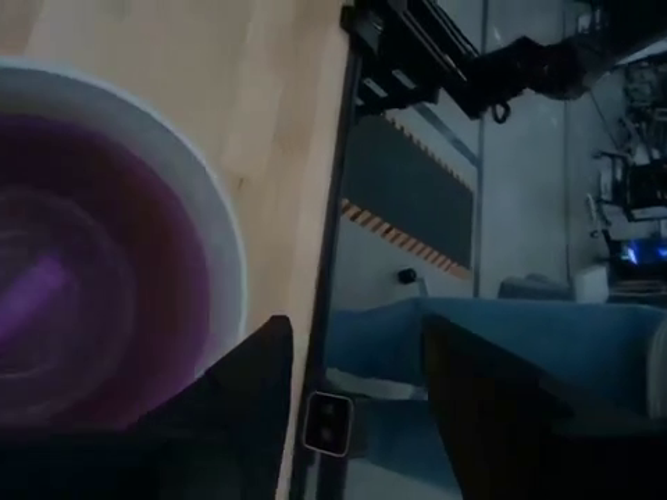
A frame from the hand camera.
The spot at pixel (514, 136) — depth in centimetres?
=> 276.9 centimeters
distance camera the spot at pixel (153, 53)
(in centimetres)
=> 29.3 centimeters
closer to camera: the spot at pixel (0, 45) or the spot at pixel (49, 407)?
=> the spot at pixel (49, 407)
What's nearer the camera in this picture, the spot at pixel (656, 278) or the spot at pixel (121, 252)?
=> the spot at pixel (121, 252)
